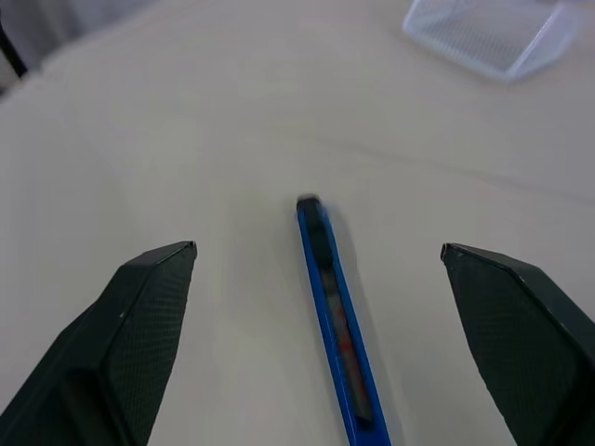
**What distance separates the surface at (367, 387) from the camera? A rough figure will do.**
0.13 m

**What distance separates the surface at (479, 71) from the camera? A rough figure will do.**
0.25 m

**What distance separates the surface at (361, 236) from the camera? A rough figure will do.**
0.18 m

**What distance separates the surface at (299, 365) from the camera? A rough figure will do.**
0.14 m

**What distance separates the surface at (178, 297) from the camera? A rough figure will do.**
0.09 m

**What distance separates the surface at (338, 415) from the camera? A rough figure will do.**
0.13 m

